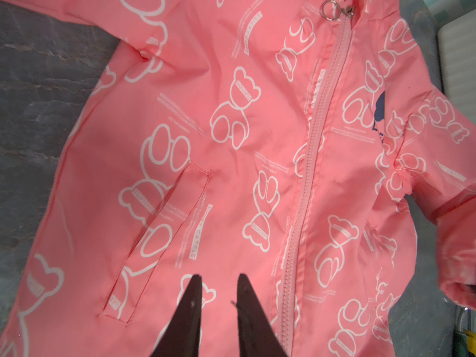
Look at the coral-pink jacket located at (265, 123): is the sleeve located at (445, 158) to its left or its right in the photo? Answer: Right
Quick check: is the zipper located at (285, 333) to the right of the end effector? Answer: Yes
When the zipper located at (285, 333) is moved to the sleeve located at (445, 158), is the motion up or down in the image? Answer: Up
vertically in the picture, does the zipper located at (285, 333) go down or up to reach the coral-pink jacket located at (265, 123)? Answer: Up
